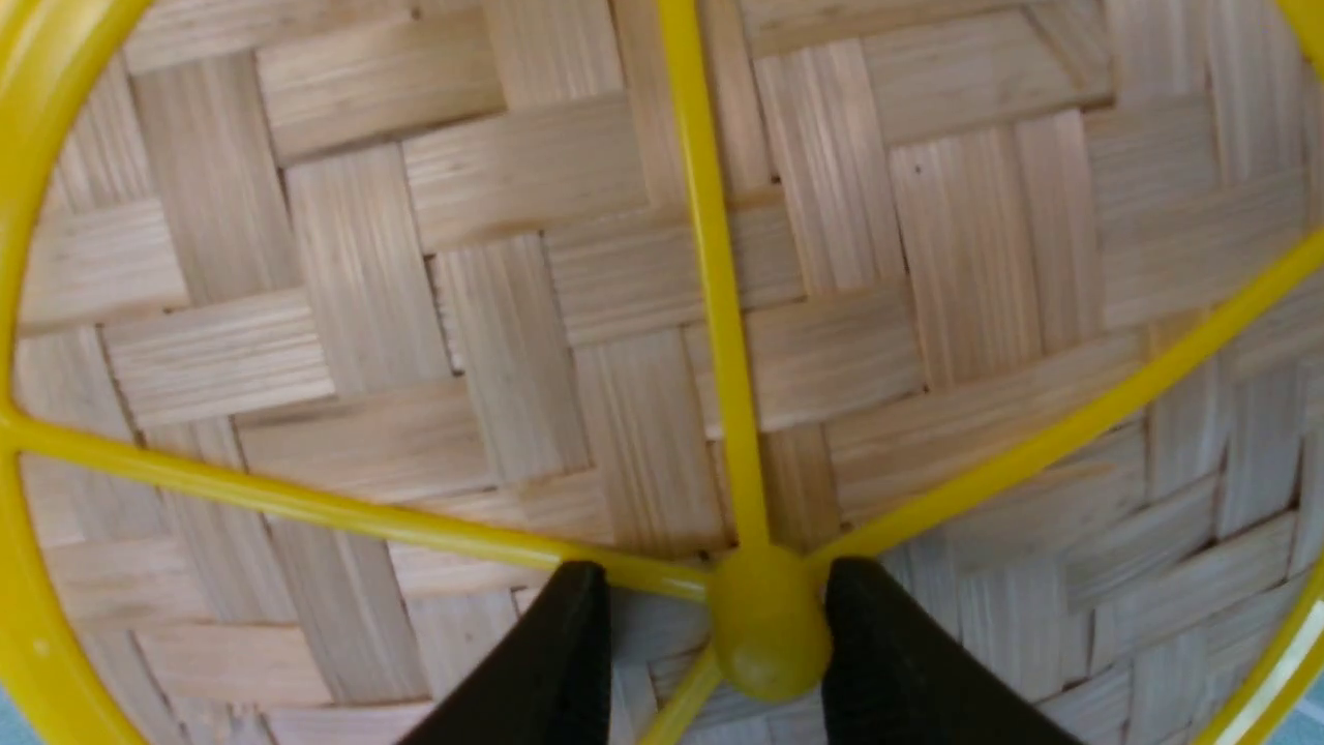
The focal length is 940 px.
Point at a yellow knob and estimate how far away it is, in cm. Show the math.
Pixel: (770, 622)
Edge pixels: (749, 548), (787, 699)
Size in the image = √((787 - 749)² + (699 - 548)²) = 156 px
True size ≈ 1.9 cm
Depth = focal length × true size / size in the image = 940 × 1.9 / 156 = 11.4 cm
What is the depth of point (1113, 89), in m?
0.115
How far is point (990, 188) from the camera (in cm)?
11.6
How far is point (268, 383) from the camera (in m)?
0.113
